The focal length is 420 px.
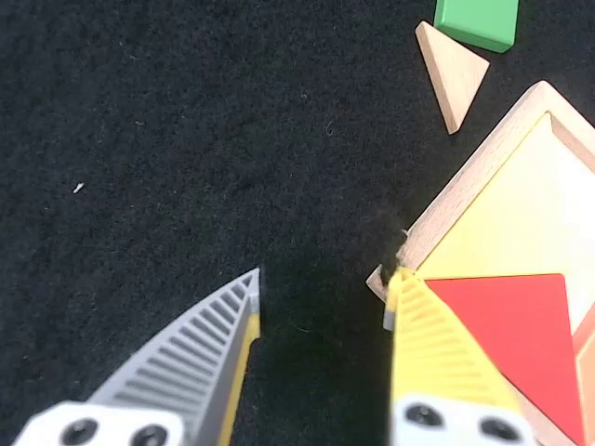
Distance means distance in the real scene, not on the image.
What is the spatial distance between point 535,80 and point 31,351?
0.751 feet

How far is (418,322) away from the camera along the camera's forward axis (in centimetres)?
11.0

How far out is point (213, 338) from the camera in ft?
0.330

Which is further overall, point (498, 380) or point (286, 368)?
point (286, 368)

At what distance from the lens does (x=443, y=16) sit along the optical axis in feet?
0.593

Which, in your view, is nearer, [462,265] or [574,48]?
[462,265]

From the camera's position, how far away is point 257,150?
0.164m

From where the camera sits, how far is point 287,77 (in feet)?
0.561

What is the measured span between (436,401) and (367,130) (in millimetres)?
118

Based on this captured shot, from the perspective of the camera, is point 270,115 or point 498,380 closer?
point 498,380

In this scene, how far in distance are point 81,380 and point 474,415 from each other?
0.406ft

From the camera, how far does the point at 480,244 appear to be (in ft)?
0.564

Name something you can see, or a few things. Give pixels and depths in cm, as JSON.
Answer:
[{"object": "red triangle", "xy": [512, 321], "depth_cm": 16.8}]

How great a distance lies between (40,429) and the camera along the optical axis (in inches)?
2.69

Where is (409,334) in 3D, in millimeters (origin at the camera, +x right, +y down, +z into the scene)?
(30, 29, 105)

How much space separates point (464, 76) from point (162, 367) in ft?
0.536

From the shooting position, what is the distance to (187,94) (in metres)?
0.163

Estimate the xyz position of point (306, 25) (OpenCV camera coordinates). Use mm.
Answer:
(8, -80, 176)
